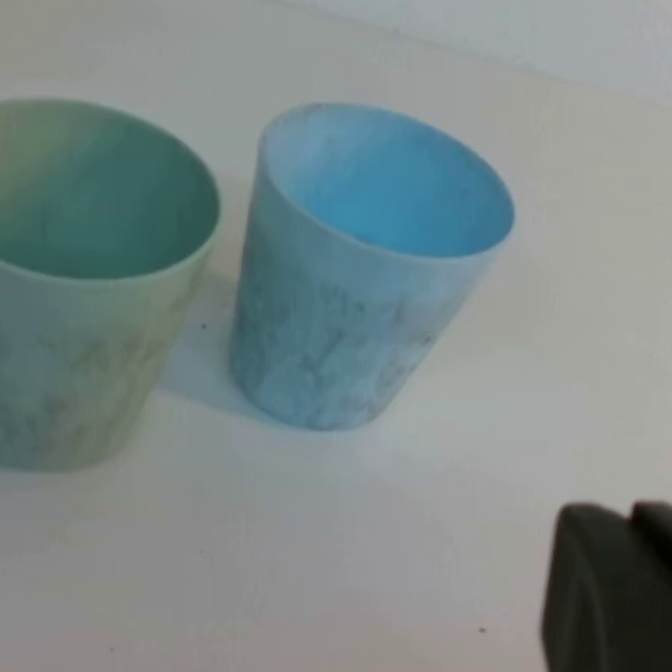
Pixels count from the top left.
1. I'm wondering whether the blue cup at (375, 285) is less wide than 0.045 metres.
No
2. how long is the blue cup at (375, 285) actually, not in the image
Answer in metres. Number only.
0.104
